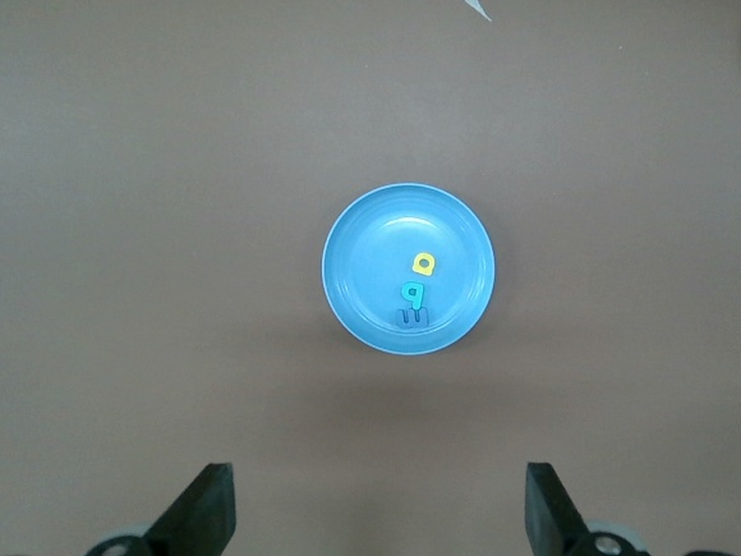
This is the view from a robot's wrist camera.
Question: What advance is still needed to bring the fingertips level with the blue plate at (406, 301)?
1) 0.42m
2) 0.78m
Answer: 1

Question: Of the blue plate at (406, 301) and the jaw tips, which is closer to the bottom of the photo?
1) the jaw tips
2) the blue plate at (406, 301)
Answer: 1

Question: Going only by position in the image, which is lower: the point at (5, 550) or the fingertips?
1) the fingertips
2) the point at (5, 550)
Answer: 2

